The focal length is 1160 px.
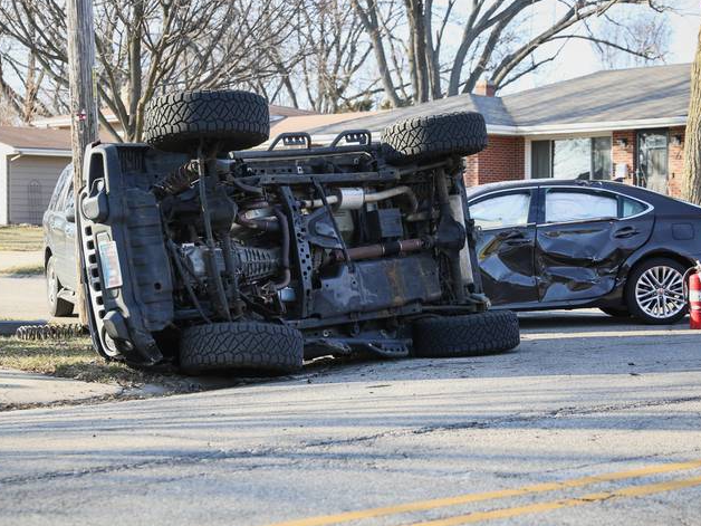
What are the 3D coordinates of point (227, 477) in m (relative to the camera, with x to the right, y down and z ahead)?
(-0.58, 1.00, 5.45)

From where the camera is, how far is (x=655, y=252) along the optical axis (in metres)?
12.6

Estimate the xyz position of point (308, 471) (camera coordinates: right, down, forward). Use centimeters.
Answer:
(-20, 99, 555)

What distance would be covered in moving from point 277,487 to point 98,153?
4.38 meters

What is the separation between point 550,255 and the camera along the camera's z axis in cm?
1242

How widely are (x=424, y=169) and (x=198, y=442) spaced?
458cm

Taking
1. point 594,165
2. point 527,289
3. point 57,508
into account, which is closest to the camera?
point 57,508

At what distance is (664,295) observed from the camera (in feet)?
41.1

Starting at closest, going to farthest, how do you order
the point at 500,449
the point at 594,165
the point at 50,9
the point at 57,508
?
the point at 57,508, the point at 500,449, the point at 50,9, the point at 594,165

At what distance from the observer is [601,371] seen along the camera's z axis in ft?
28.8

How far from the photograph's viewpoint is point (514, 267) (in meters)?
12.4

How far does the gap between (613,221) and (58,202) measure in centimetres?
644

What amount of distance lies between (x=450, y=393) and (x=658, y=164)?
23567mm

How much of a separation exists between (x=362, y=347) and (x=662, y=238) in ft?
15.2

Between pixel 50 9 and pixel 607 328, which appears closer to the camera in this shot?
pixel 607 328

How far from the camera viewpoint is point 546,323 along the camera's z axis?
13.3 m

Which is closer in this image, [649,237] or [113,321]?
[113,321]

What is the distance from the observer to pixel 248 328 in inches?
333

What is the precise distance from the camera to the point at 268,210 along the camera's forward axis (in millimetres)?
9398

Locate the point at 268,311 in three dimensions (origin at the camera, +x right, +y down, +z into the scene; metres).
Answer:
(-0.66, 0.38, 9.33)

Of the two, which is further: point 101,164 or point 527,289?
point 527,289

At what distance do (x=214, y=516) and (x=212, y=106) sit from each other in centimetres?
447

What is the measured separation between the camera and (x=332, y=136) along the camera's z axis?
34400 mm
